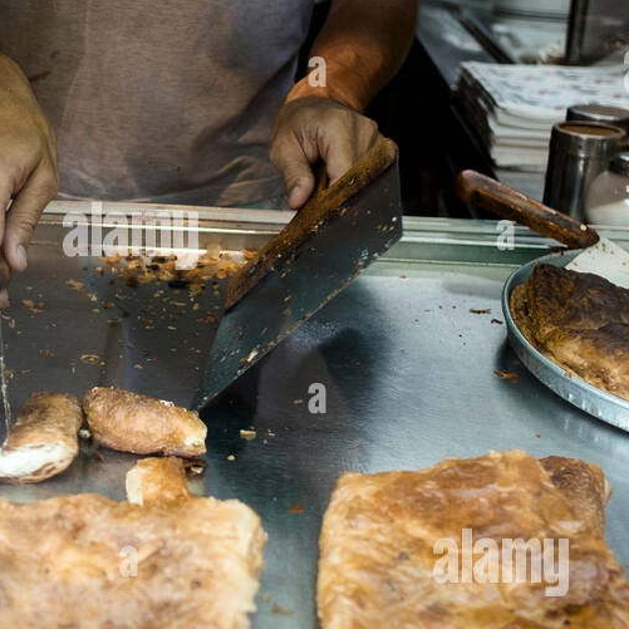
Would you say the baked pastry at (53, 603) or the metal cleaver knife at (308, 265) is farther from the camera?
metal cleaver knife

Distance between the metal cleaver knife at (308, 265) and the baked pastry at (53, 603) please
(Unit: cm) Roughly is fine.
28

